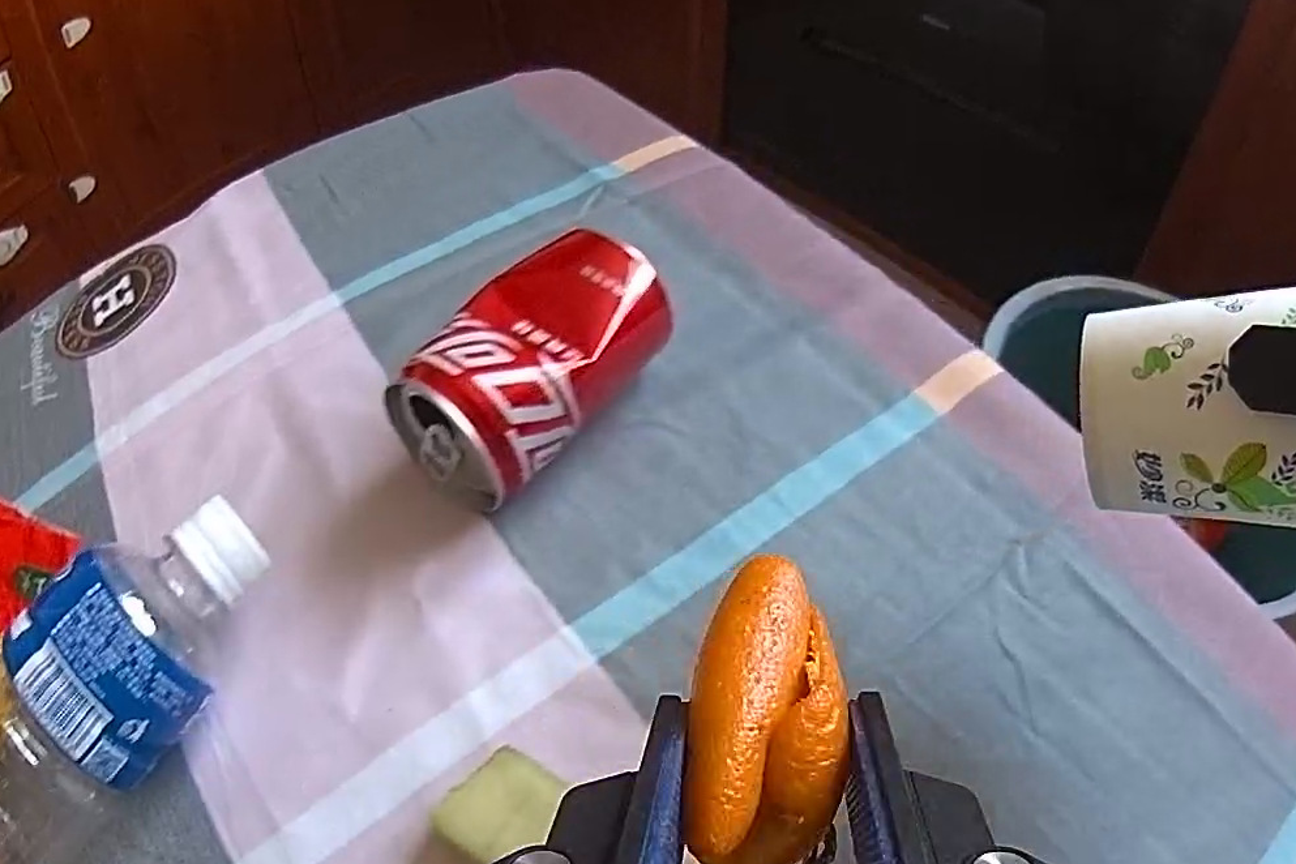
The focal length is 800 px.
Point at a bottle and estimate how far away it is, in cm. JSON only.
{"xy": [93, 685], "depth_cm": 15.7}
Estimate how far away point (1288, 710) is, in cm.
23.7
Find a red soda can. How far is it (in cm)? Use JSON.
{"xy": [535, 355], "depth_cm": 23.7}
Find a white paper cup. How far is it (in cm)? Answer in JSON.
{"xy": [1173, 444], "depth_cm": 16.7}
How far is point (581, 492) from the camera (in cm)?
26.8
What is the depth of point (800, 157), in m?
0.98
